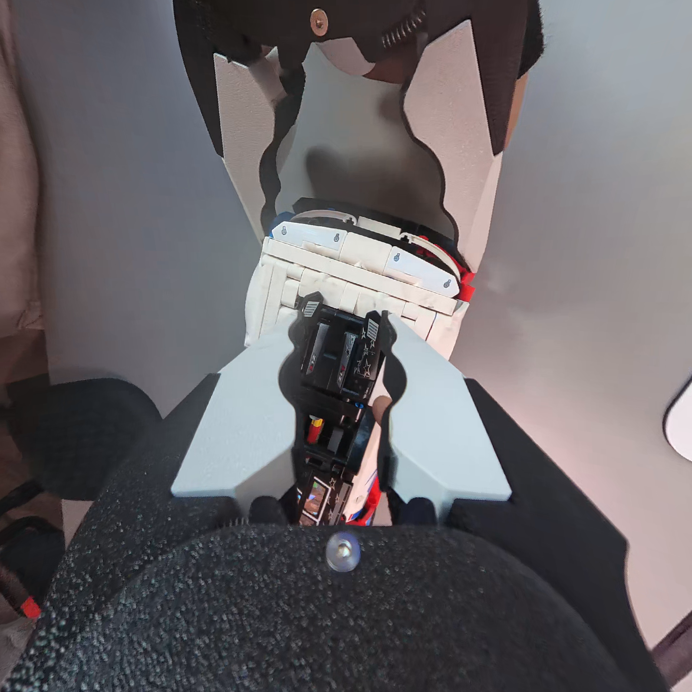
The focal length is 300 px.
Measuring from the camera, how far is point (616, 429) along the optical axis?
197 millimetres

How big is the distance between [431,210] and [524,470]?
0.524ft

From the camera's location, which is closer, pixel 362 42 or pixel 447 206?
pixel 362 42

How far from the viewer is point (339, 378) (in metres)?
0.162

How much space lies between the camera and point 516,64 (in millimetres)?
89

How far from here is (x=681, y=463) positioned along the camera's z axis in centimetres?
19.4

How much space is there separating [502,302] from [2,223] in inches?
14.85

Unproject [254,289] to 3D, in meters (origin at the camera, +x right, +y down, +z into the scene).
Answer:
(-0.052, -0.032, 0.169)

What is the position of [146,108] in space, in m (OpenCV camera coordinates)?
(-0.134, -0.160, 0.199)

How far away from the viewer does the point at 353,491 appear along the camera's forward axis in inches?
6.94

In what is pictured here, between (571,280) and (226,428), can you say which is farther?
(571,280)

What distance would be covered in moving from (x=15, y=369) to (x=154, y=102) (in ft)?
0.941

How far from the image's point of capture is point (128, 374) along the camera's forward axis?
27.4 centimetres

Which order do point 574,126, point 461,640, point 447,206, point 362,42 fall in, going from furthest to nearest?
point 574,126 > point 447,206 > point 362,42 > point 461,640

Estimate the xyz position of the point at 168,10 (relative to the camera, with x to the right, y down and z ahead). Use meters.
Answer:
(-0.107, -0.203, 0.178)

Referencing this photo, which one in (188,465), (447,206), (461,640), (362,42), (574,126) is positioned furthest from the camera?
(574,126)

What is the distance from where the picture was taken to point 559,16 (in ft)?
0.472

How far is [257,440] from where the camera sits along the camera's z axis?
73 mm

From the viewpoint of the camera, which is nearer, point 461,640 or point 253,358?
point 461,640

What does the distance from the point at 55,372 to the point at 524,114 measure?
42.9 centimetres

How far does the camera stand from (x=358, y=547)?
5.1 cm

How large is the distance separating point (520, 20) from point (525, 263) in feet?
0.397

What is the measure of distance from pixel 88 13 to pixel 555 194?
1.019 feet
